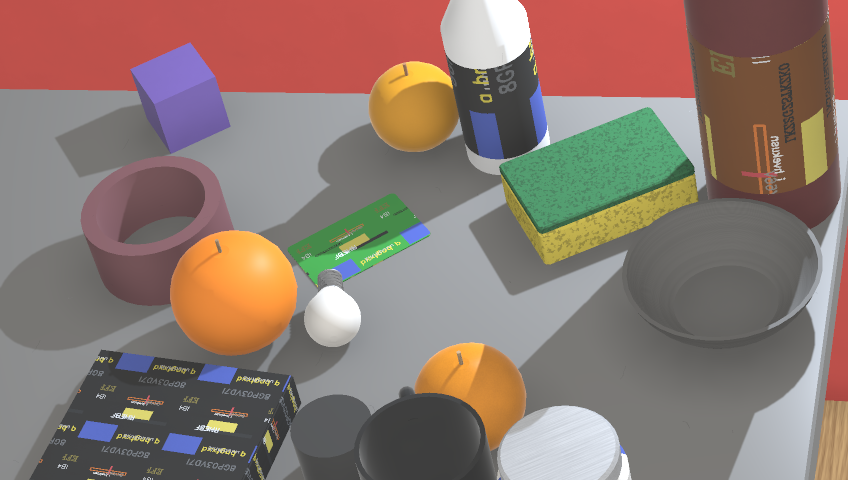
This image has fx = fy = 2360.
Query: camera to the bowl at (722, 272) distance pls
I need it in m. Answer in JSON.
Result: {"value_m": 1.52}
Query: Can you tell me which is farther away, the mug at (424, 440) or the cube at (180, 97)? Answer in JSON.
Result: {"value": "cube"}
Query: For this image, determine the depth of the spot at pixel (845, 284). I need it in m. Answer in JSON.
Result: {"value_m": 2.22}
